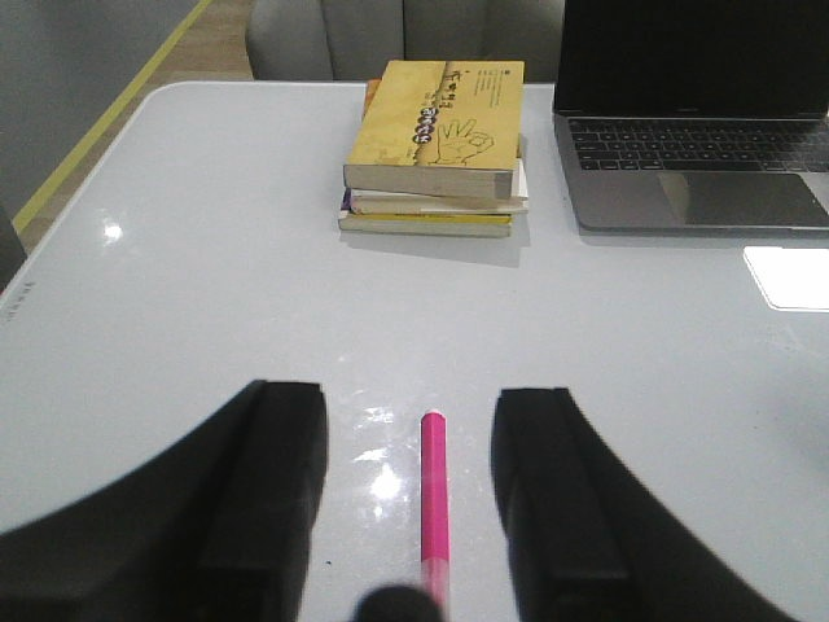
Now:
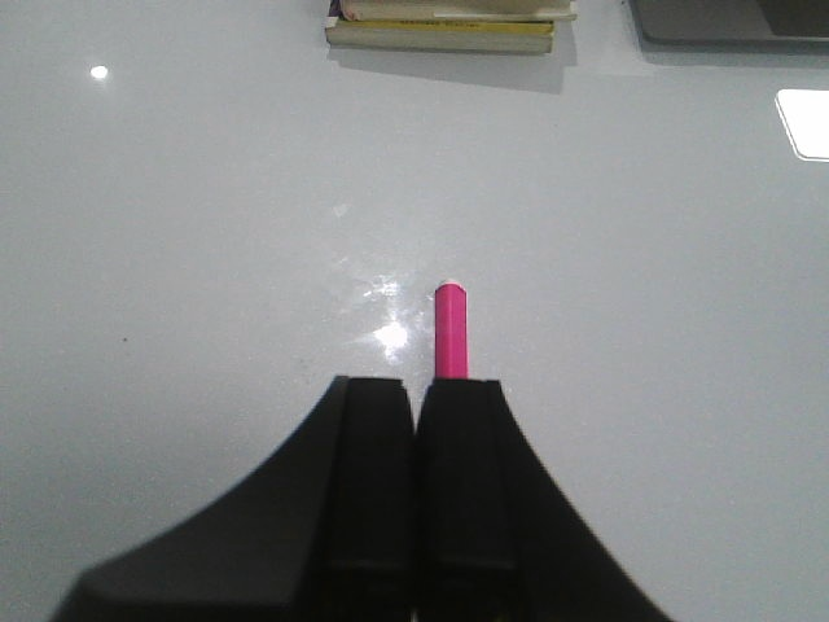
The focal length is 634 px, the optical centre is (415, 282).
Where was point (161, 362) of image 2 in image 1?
hidden
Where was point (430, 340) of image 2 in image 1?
[417, 457]
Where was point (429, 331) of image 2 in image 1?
[417, 450]
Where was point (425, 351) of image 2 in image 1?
[414, 466]
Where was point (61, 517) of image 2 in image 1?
hidden
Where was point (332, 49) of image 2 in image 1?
[343, 234]
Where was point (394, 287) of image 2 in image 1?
[390, 416]
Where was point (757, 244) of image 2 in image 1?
[670, 383]
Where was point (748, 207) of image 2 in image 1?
[663, 355]
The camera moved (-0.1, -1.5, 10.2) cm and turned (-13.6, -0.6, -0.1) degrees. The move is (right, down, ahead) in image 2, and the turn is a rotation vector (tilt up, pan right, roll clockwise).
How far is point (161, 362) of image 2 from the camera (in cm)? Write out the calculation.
Same point in image 1: hidden, so can't triangulate
Estimated depth ≈ 30.3 cm
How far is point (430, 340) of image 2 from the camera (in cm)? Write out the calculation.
Same point in image 1: (417, 457)
Lens distortion: small
With the camera's turn undone = (417, 457) rotated by (13.6, 0.6, 0.1) degrees = (423, 302)
Parallax in y = 302 − 340 = -38 px
Pixels from centre = 302 − 282 = 20 px
Depth = (focal length × move down − pixels from centre × move ahead) ÷ parallax = (634 × (-1.5) − 20 × 10.2) ÷ (-38) = (-951 − 204) ÷ (-38) = -1155 ÷ (-38) = 30.4 cm
